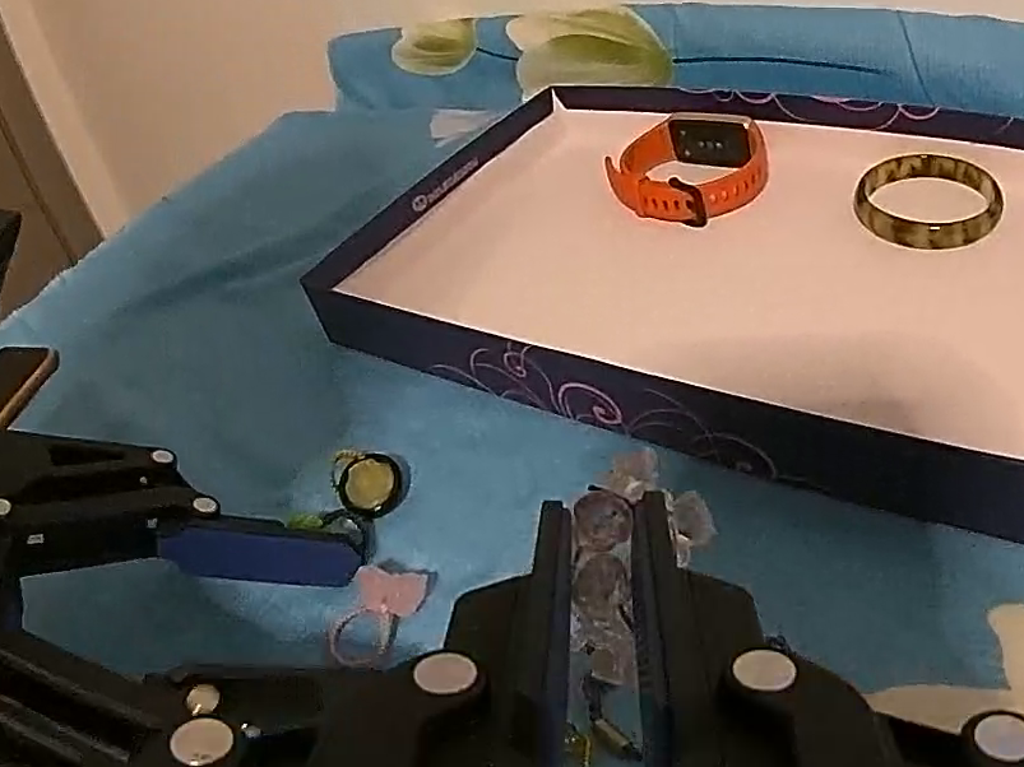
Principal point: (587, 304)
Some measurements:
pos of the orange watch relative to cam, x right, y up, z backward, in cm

(5.1, 8.7, -35.1)

